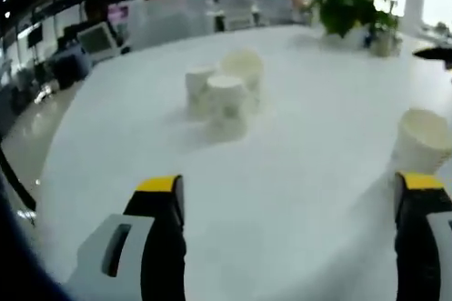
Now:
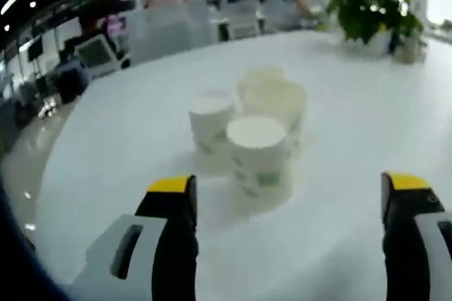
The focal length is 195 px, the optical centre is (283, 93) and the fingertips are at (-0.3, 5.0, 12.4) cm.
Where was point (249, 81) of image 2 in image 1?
[229, 58]
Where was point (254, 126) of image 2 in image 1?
[225, 80]
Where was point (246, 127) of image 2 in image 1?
[221, 80]
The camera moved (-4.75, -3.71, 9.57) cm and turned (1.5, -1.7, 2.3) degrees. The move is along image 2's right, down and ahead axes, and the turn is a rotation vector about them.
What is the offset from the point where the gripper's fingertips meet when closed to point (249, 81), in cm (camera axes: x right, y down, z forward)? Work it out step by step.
In image 1: (229, 58)
Lens distortion: too large to triangulate
Estimated depth ≈ 27.8 cm
Right of the camera = (x - centre x) * depth / focal length = (249 - 283) * 27.8 / 195 = -4.8 cm
Down from the camera = (y - centre y) * depth / focal length = (81 - 93) * 27.8 / 195 = -1.7 cm
Offset = (right, down, depth) - fingertips = (-4.8, -1.7, 27.8) - (-0.3, 5.0, 12.4) = (-4.5, -6.7, 15.4) cm
Would closing now pinch that exact spot? no
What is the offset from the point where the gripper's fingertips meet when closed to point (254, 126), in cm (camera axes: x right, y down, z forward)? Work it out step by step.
In image 1: (225, 80)
Lens distortion: small
Corrected for the turn = (225, 80) rotated by (-1.5, 1.7, -2.3) degrees = (231, 87)
Shift in y = 87 - 126 = -39 px
Pixels from centre = 87 - 93 = -6 px
Depth = (focal length * move down - pixels from centre * move ahead) / shift = (195 * (-3.71) - (-6) * 9.57) / (-39) = (-723.45 - (-57.42)) / (-39) = -666.03 / (-39) = 17.1 cm
Right of the camera = (x - centre x) * depth / focal length = (254 - 283) * 17.1 / 195 = -2.5 cm
Down from the camera = (y - centre y) * depth / focal length = (126 - 93) * 17.1 / 195 = 2.9 cm
Offset = (right, down, depth) - fingertips = (-2.5, 2.9, 17.1) - (-0.3, 5.0, 12.4) = (-2.2, -2.1, 4.7) cm
Would closing now pinch that exact spot? no
